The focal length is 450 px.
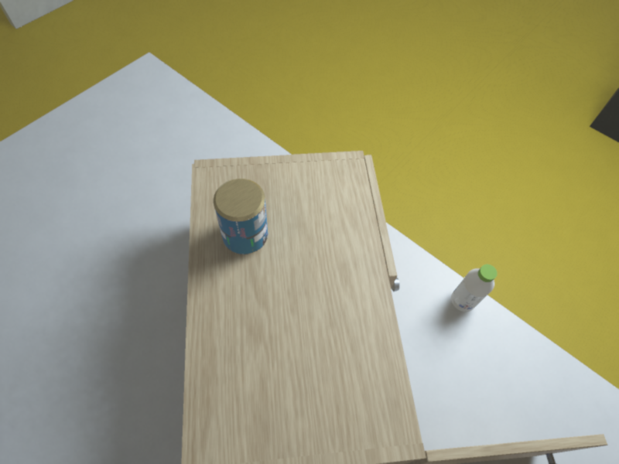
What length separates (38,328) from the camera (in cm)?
86.0

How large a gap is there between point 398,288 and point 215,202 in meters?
0.366

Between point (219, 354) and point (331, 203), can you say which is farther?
point (331, 203)

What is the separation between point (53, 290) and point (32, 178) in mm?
299

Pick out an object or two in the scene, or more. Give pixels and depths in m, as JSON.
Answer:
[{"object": "bottle", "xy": [473, 288], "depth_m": 0.829}, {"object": "can", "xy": [241, 215], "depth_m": 0.631}]

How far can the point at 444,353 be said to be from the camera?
2.841ft

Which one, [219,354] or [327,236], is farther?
[327,236]

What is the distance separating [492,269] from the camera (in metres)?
0.808

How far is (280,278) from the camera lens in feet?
2.314

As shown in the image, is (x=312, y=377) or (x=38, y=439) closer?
(x=312, y=377)

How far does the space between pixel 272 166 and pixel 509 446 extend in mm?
563

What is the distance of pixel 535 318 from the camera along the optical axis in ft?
5.570

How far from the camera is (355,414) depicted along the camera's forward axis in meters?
0.609

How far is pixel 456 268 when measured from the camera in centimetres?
178.9

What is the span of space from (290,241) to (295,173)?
13.9 centimetres

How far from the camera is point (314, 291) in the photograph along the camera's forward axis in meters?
0.696

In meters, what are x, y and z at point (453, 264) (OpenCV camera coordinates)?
(0.574, 0.128, 1.799)

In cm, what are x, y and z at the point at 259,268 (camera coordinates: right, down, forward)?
(-7.9, 5.8, 71.2)
